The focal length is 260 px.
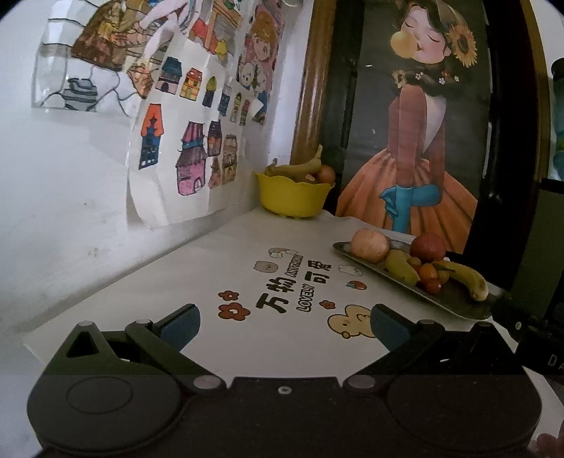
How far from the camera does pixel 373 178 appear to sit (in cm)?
95.5

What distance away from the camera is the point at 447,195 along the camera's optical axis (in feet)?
2.971

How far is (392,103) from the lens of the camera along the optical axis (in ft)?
2.803

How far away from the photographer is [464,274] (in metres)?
0.359

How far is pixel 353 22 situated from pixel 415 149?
59.9cm

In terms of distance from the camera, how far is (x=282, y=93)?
2.408 feet

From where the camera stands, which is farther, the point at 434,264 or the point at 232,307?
the point at 434,264

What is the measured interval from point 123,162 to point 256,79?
0.437m

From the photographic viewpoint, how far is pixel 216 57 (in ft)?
1.115

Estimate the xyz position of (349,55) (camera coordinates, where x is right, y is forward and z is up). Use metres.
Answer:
(0.257, 0.826, 0.743)

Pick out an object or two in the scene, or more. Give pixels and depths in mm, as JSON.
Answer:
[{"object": "white cloth", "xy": [197, 278], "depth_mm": 294}, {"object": "yellow bowl", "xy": [293, 196], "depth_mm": 620}]

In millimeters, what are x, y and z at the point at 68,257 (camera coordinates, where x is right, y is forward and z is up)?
(-201, 185, -14)

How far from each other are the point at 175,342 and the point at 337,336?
0.165 meters

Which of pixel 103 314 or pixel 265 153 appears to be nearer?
pixel 103 314

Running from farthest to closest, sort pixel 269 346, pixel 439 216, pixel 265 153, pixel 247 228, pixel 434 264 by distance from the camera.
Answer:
pixel 439 216 > pixel 265 153 > pixel 247 228 > pixel 434 264 > pixel 269 346

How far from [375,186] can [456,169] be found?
360 millimetres

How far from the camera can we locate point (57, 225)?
167 mm

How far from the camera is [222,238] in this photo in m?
0.448
